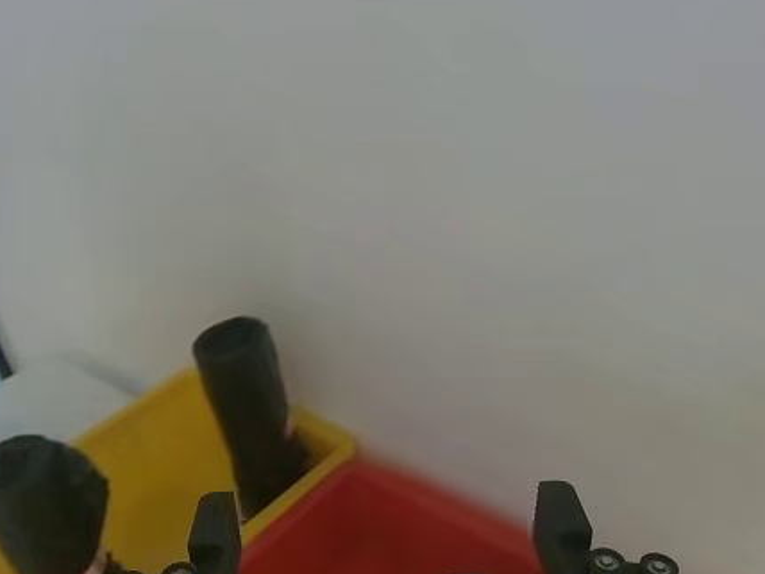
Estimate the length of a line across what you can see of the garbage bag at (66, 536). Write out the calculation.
Actual size ~ 5.2 cm
Edges: (12, 569), (106, 513)
Apparent size = sqrt((106 - 12)**2 + (569 - 513)**2) = 109 px
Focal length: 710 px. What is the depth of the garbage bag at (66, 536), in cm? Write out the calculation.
Depth = focal length * actual size / apparent size = 710 * 5.2 / 109 = 33.9 cm
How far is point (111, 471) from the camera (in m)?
0.512
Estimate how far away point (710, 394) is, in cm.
28.7
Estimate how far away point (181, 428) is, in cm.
55.2
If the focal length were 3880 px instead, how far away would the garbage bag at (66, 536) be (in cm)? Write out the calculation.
Depth = focal length * actual size / apparent size = 3880 * 5.2 / 109 = 185.1 cm
